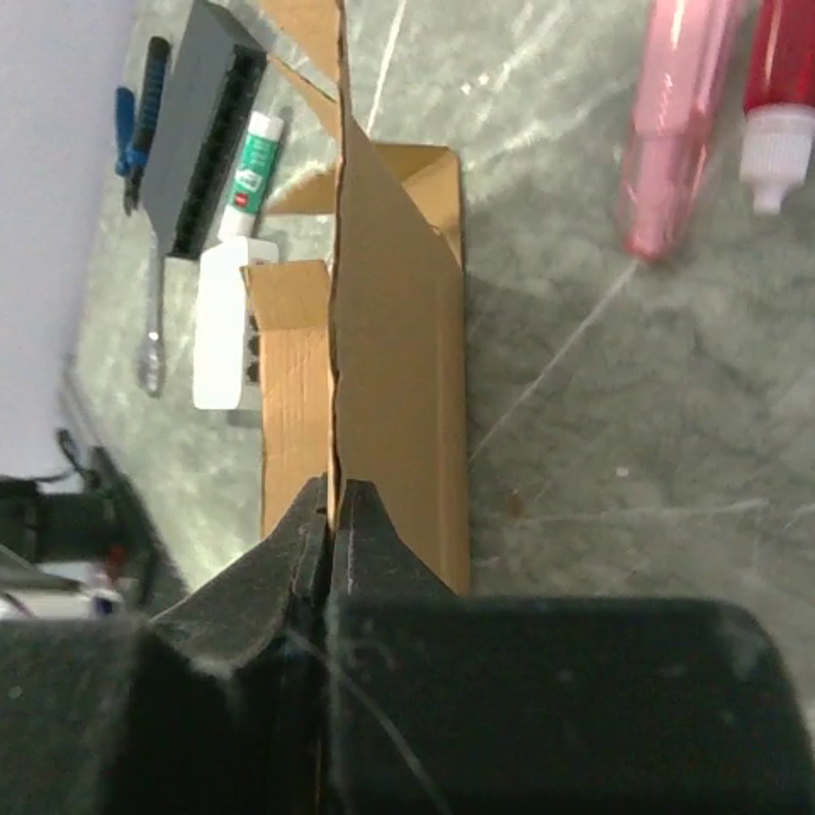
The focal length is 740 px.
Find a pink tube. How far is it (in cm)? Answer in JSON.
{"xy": [656, 228], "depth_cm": 22.5}
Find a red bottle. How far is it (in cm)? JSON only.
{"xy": [795, 109], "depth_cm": 18.9}
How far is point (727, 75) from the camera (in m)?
0.217
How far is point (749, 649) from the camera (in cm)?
3.3
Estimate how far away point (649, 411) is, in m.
0.234
